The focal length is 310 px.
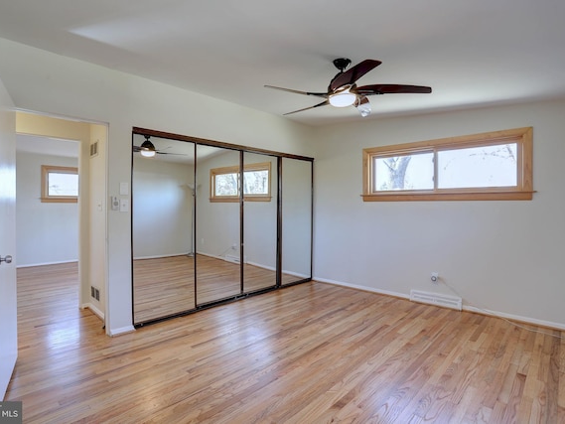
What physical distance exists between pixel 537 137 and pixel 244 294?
3.84m

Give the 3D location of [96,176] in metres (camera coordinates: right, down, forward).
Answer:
(-2.03, -0.39, 3.31)

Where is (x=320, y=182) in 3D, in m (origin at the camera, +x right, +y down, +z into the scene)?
(0.60, -0.49, 5.05)

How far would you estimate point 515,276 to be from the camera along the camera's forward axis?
3.56m

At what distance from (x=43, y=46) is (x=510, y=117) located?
461 centimetres

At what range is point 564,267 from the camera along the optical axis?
10.9 ft

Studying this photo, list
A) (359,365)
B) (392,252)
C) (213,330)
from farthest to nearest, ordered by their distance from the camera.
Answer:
(392,252), (213,330), (359,365)

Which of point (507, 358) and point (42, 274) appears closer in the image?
point (507, 358)

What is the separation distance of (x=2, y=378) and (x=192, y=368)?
115 centimetres

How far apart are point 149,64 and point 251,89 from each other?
3.49ft

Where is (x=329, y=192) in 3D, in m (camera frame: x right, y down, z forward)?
(0.73, -0.32, 4.95)

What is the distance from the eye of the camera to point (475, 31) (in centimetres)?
214

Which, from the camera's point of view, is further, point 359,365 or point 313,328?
point 313,328

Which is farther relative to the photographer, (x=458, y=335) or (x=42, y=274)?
(x=42, y=274)

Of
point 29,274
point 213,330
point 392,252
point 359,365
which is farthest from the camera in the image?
point 29,274

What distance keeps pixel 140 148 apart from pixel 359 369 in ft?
9.34

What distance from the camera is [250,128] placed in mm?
4088

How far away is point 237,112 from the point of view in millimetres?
3914

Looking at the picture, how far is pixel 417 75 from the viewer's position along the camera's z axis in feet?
9.50

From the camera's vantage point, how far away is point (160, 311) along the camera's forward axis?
130 inches

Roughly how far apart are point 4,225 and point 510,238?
4648mm

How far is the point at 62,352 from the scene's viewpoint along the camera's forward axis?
2.54 metres

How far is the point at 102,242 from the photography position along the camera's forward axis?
317cm
